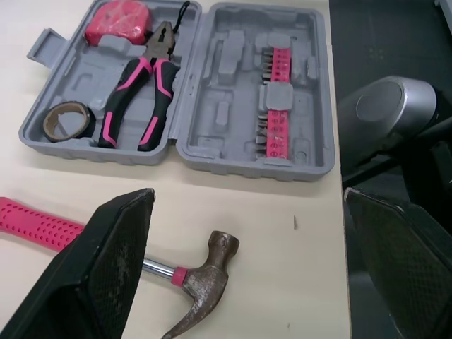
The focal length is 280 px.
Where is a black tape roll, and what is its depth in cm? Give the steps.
Location: (69, 106)
Edges: (43, 124), (95, 116)
Size in pixels = √((95 - 43)² + (124 - 116)²) = 53 px
True size ≈ 4.0 cm
Distance from the camera = focal length · true size / size in pixels = 280 · 4.0 / 53 = 21.1 cm
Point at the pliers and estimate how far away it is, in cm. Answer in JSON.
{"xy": [137, 73], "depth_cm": 24.2}
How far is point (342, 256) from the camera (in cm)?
19.2
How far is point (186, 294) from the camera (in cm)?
18.5
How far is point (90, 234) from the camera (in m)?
0.066
